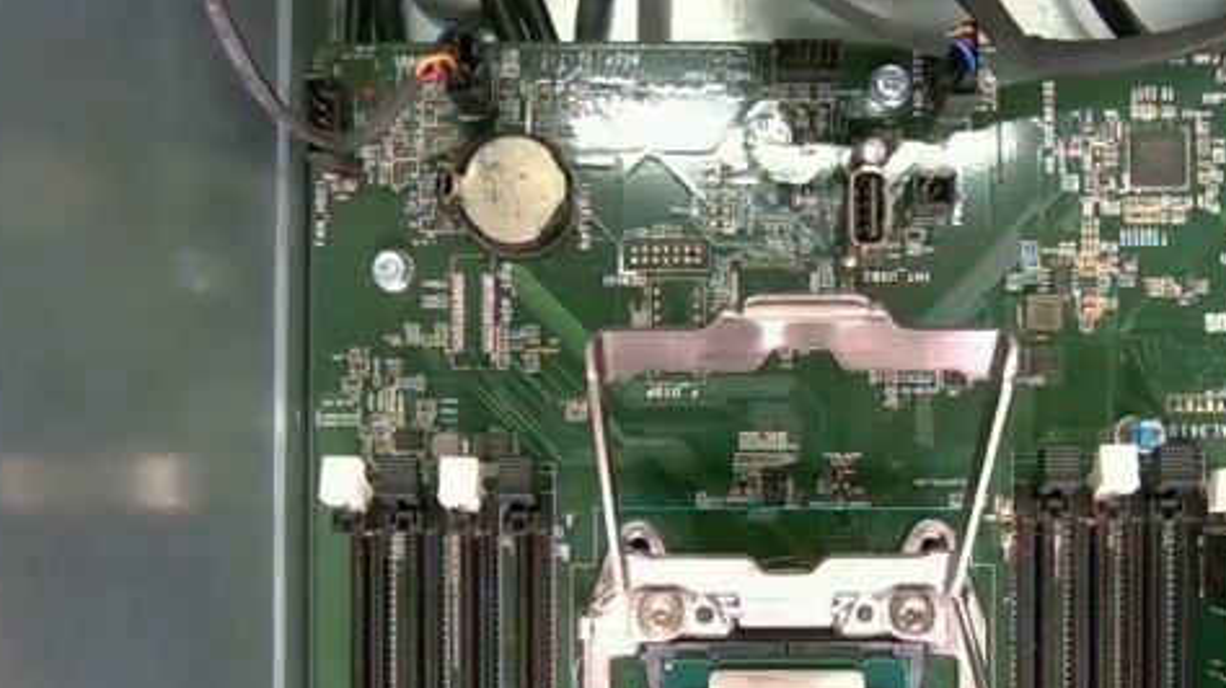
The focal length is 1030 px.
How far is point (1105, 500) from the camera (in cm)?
18.7
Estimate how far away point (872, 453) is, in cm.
19.7
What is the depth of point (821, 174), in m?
0.197
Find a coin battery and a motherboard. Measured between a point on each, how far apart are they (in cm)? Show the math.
Coin battery: at (513, 192), depth ≈ 19.0 cm
Motherboard: at (774, 223), depth ≈ 19.7 cm
Offset in the image plane ≈ 4.9 cm
Depth offset = 19.7 − 19.0 = 0.7 cm
Distance = √(offset in the image plane² + depth offset²) = √(4.9² + 0.7²) = 4.9 cm
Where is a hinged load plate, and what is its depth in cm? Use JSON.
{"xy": [797, 345], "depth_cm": 14.4}
